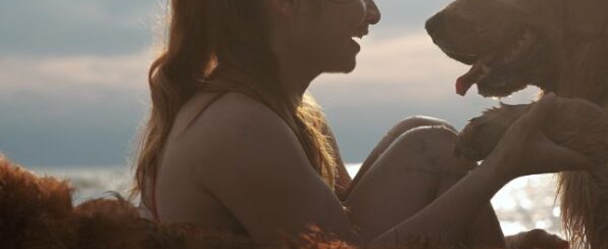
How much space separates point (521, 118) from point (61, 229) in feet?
5.49

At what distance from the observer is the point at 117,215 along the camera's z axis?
2600mm

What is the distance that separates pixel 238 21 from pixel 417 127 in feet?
2.65

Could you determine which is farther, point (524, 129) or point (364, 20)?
point (364, 20)

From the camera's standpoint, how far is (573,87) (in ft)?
14.0

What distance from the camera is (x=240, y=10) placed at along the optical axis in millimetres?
4083

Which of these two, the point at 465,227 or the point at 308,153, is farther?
the point at 308,153

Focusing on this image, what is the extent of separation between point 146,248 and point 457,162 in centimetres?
167

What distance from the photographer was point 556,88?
4406 mm

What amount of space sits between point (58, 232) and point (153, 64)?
181cm

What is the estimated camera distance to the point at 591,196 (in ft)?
12.9

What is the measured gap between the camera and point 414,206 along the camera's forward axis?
3.79m

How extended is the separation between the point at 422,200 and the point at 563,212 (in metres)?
0.74

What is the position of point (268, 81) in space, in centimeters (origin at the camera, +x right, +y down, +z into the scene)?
(-13, -16, 398)

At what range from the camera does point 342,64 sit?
4.22 meters

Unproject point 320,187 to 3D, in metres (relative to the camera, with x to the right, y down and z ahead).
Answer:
(0.05, 0.20, 3.48)

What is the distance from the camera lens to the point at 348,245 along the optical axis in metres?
2.69

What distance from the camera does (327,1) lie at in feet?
13.5

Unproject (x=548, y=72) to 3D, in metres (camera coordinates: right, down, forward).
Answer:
(0.99, -0.21, 4.40)

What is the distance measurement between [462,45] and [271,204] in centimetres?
155

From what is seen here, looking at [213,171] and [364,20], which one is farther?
[364,20]
